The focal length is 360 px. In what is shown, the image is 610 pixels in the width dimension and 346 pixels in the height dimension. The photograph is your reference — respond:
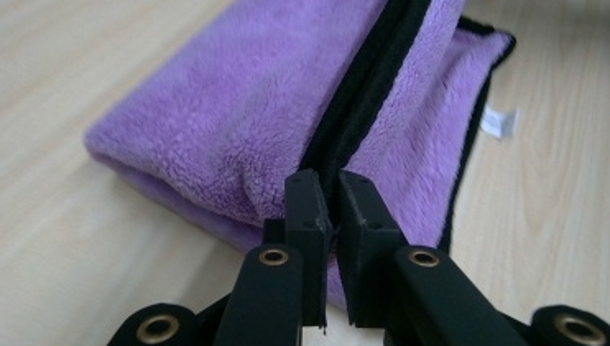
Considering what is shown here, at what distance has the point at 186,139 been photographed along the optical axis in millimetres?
131

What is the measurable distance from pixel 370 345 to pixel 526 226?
0.350ft

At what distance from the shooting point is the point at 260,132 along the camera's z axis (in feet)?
0.44

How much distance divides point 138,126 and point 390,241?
10.3cm

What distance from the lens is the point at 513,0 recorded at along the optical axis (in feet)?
0.96

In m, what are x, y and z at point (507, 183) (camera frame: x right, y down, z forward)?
(0.110, 0.006, 0.198)

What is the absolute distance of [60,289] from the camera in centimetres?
13.0

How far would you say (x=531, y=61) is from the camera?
0.844ft

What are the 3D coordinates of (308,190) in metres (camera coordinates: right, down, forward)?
(0.001, 0.005, 0.095)

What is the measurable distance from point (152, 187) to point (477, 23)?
0.22m

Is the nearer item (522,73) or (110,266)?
(110,266)

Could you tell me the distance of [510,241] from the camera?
180 millimetres

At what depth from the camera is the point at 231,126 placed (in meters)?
0.14

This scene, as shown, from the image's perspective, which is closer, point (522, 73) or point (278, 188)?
point (278, 188)

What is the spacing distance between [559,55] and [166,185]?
11.33 inches

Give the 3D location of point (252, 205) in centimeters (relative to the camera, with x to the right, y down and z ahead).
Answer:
(-1.7, 1.1, 11.7)

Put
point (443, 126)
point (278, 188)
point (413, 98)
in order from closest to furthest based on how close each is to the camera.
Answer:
point (278, 188) < point (413, 98) < point (443, 126)

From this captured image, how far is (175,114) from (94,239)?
60 millimetres

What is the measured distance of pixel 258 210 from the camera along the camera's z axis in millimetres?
113

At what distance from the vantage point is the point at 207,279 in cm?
14.3

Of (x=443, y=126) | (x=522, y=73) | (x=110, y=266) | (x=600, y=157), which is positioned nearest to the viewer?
(x=110, y=266)

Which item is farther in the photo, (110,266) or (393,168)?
(393,168)

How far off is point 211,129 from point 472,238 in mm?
134
